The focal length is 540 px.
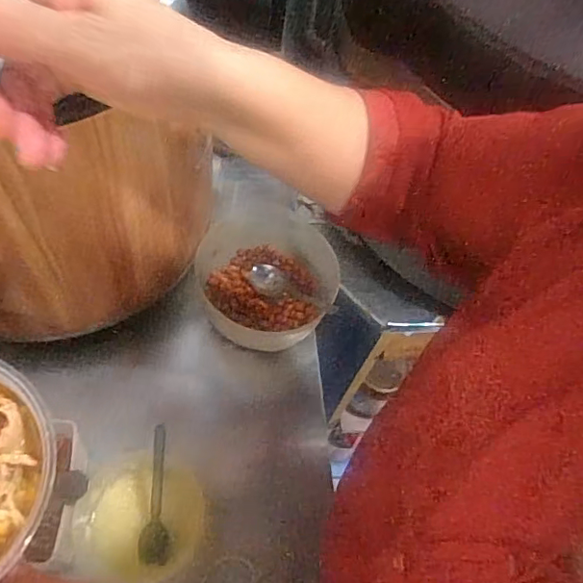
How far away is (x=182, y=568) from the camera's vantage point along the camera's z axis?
1.633 feet

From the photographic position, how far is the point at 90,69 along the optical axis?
0.222m

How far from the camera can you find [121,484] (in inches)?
20.30

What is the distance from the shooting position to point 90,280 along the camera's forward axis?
1.636 feet

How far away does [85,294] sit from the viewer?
0.510 meters

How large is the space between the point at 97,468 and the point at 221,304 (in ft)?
0.697

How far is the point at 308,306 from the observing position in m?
0.641

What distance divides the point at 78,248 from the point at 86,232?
0.020m

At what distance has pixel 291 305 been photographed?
2.112 feet

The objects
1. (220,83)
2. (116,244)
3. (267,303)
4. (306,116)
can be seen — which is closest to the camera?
(220,83)

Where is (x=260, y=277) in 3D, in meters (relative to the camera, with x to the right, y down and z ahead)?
(-0.038, -0.017, 0.649)

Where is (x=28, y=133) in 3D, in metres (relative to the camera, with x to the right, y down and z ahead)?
(-0.118, -0.071, 0.238)

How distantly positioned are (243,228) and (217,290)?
83 millimetres

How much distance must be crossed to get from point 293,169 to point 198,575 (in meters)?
0.380

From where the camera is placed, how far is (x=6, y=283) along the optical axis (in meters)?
0.462

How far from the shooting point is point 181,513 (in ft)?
1.725

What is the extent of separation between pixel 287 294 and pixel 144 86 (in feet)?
1.408

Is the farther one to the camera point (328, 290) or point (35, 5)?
point (328, 290)

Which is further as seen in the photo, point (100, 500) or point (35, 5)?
point (100, 500)

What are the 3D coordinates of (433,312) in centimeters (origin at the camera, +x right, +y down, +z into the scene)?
(16.8, 2.4, 64.4)

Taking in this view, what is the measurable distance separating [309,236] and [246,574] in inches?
14.81

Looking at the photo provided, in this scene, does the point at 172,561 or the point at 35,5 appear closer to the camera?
the point at 35,5

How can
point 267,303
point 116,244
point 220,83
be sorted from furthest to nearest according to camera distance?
point 267,303 → point 116,244 → point 220,83
